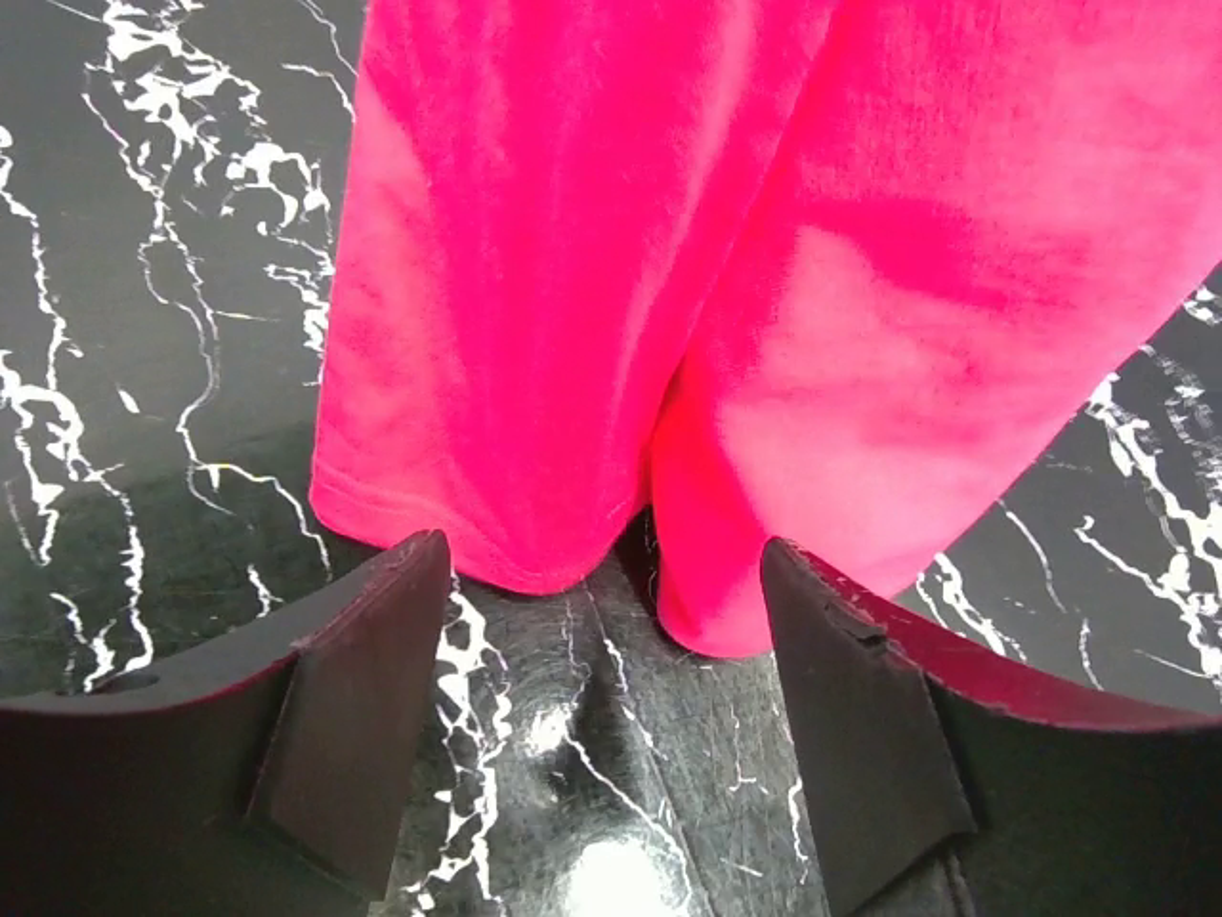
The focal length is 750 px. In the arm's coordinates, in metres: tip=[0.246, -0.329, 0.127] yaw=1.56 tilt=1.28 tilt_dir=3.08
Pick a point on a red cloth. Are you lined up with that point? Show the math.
Red cloth: at (757, 268)
Going straight down, the gripper lands at: (543, 653)
Offset right in the picture ~ 0.030 m
Offset up in the picture ~ 0.065 m
Picture right, in the arm's axes = (cos(yaw), sin(yaw)) = (cos(1.56), sin(1.56)) = (0.011, 1.000)
Picture up, in the arm's axes = (-sin(yaw), cos(yaw)) = (-1.000, 0.011)
Move = offset right * picture right + offset up * picture up = 0.030 * (0.011, 1.000) + 0.065 * (-1.000, 0.011) = (-0.065, 0.031) m
New position = tip + move = (0.246, -0.329) + (-0.065, 0.031) = (0.181, -0.298) m
Distance to move = sqrt((-0.065)**2 + 0.031**2) = 0.072 m
Lined up (within 0.02 m)? 0.072 >= 0.02, so no
